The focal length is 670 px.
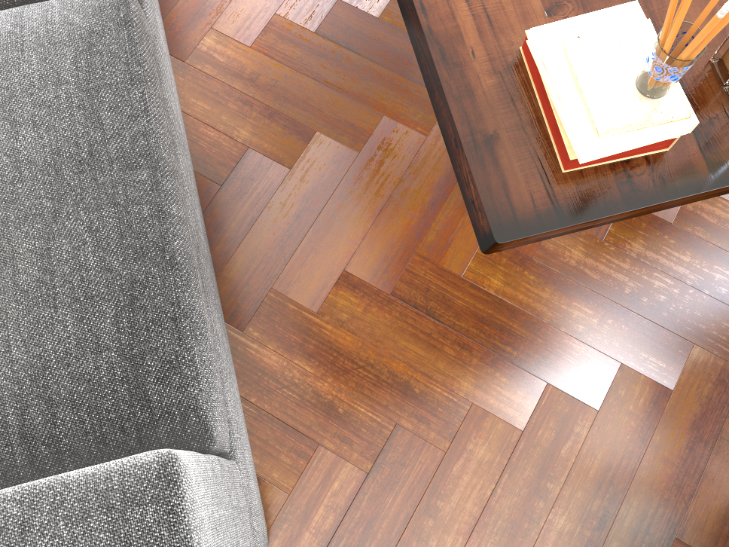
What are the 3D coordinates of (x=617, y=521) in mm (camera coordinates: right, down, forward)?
(577, 565, 1511)

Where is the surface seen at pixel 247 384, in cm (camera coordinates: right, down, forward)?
(-28, 27, 161)

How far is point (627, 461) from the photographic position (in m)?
1.55

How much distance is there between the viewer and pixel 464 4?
105 centimetres

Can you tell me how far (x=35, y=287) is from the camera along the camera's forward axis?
4.22 feet

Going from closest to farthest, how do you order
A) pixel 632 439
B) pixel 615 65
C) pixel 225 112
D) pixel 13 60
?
pixel 615 65, pixel 13 60, pixel 632 439, pixel 225 112

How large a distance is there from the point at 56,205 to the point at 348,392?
0.77 meters

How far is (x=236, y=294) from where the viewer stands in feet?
5.54

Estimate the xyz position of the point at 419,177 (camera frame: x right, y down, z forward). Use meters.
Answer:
(0.15, -0.26, 1.79)

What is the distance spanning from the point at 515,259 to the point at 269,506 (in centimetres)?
85

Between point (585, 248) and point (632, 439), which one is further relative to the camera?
point (585, 248)

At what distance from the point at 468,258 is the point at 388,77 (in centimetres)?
57

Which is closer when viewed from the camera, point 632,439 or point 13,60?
point 13,60

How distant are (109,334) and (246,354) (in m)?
0.43

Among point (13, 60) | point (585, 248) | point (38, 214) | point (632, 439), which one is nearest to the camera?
point (38, 214)

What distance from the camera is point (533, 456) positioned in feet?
5.11

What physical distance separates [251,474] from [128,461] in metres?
0.55

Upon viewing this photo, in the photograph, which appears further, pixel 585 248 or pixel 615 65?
pixel 585 248

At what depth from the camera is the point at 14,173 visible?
1.37 metres

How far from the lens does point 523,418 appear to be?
1.59m

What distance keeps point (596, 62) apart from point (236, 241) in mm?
1059

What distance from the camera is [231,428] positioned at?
55.5 inches

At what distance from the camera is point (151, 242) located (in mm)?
1341
